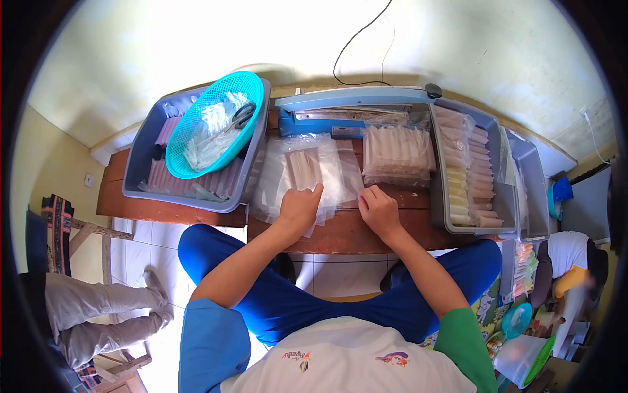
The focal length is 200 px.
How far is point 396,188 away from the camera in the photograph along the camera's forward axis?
525 millimetres

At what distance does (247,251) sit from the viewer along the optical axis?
341 mm

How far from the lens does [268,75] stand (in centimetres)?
51.2

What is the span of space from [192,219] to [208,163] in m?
0.21

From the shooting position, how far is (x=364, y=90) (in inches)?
16.16

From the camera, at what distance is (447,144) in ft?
1.50

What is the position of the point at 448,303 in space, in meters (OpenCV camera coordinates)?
(0.272, 0.206, 0.312)

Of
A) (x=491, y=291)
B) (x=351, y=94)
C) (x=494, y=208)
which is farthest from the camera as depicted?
(x=491, y=291)

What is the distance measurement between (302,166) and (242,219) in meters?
0.22

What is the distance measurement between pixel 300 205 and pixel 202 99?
16.25 inches

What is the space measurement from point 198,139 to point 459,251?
815 mm

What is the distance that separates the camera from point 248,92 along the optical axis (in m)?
0.46

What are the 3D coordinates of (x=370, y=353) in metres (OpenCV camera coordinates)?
(0.082, 0.228, 0.235)

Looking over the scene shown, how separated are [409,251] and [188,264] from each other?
47.8 cm

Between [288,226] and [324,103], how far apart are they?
30.6 centimetres

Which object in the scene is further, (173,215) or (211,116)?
(173,215)

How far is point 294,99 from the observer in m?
0.45

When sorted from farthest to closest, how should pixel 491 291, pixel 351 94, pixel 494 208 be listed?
pixel 491 291 > pixel 494 208 > pixel 351 94

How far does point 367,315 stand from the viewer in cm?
45.9

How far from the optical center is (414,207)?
513mm

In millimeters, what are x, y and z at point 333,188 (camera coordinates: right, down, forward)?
(43, -40, 518)

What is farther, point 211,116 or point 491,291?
point 491,291
